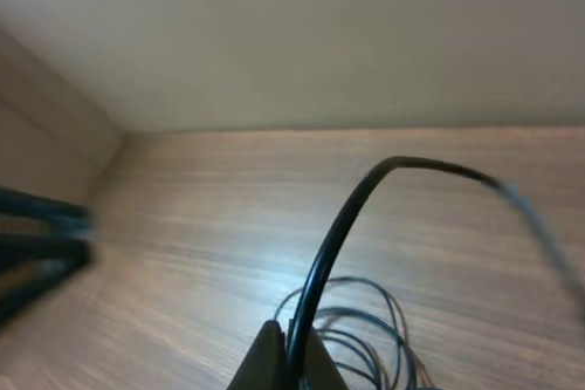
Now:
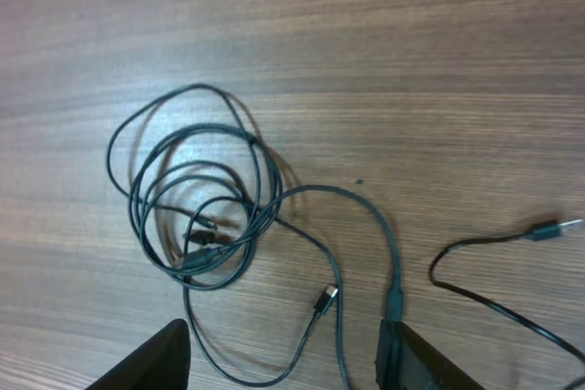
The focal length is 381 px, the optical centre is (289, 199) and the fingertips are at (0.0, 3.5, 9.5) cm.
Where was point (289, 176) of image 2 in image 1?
[424, 376]
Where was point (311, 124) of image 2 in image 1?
[454, 342]
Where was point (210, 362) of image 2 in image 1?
out of view
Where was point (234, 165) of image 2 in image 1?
[379, 353]
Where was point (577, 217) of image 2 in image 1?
out of view
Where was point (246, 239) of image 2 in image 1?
out of view
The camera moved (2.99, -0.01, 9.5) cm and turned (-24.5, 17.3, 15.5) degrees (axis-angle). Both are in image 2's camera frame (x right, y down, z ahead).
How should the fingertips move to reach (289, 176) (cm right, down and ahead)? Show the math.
In image 1: (424, 376)
Lens distortion: small, but the shift is too small to rely on once the turn is undone
Depth by eye ~ 31.2 cm
Right of the camera = (x - centre x) * depth / focal length = (289 - 289) * 31.2 / 381 = 0.0 cm
Down from the camera = (y - centre y) * depth / focal length = (176 - 199) * 31.2 / 381 = -1.9 cm
From the fingertips = (right, down, depth) - fingertips = (0.0, -1.9, 31.2) - (0.0, 3.5, 9.5) = (0.0, -5.4, 21.7) cm
Is that point where the fingertips would close? no
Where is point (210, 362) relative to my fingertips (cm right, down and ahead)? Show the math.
In image 1: out of view, so can't triangulate
Depth by eye ~ 32.9 cm
Right of the camera = (x - centre x) * depth / focal length = (210 - 289) * 32.9 / 381 = -6.8 cm
Down from the camera = (y - centre y) * depth / focal length = (362 - 199) * 32.9 / 381 = 14.1 cm
From the fingertips = (right, down, depth) - fingertips = (-6.8, 14.1, 32.9) - (0.0, 3.5, 9.5) = (-6.8, 10.6, 23.4) cm
Is that point where the fingertips would close? no
